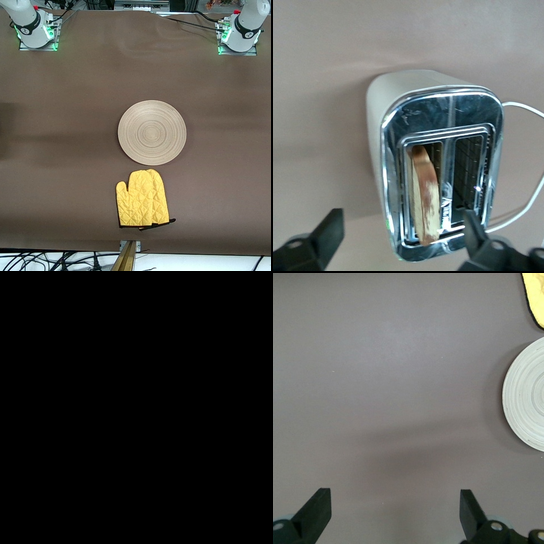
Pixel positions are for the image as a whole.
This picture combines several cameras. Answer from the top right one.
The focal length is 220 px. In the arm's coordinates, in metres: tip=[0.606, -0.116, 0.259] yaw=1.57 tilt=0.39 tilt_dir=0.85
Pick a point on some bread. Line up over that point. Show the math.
Bread: pixel (425, 192)
Going straight down, the gripper lands at: (386, 165)
Gap right in the image ≈ 0.032 m
Gap up in the image ≈ -0.017 m
Image right, in the arm's axes = (cos(yaw), sin(yaw)) = (cos(1.57), sin(1.57)) = (0.001, 1.000)
Image up, in the arm's axes = (-sin(yaw), cos(yaw)) = (-1.000, 0.001)
Move = gap right × image right + gap up × image up = 0.032 × (0.001, 1.000) + (-0.017) × (-1.000, 0.001) = (0.017, 0.032) m
New position = tip + move = (0.606, -0.116) + (0.017, 0.032) = (0.623, -0.084) m
Length of the move = √(0.017² + 0.032²) = 0.036 m
Lined up to begin with (within 0.02 m)? 0.036 ≥ 0.02, so no
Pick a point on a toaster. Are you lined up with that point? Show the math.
Toaster: pixel (379, 113)
Going straight down, the gripper lands at: (386, 165)
Gap right in the image ≈ -0.001 m
Gap up in the image ≈ 0.054 m
Image right, in the arm's axes = (cos(yaw), sin(yaw)) = (cos(1.57), sin(1.57)) = (0.001, 1.000)
Image up, in the arm's axes = (-sin(yaw), cos(yaw)) = (-1.000, 0.001)
Move = gap right × image right + gap up × image up = -0.001 × (0.001, 1.000) + 0.054 × (-1.000, 0.001) = (-0.054, -0.001) m
New position = tip + move = (0.606, -0.116) + (-0.054, -0.001) = (0.552, -0.117) m
Length of the move = √((-0.054)² + (-0.001)²) = 0.054 m
Lined up (within 0.02 m)? 0.054 ≥ 0.02, so no
